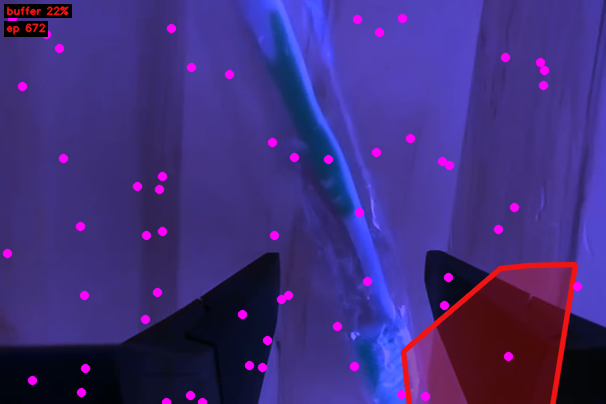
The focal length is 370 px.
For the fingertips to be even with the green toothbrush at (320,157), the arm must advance 0.01 meters.
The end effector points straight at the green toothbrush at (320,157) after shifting 0.01 meters left and 0.03 meters up.
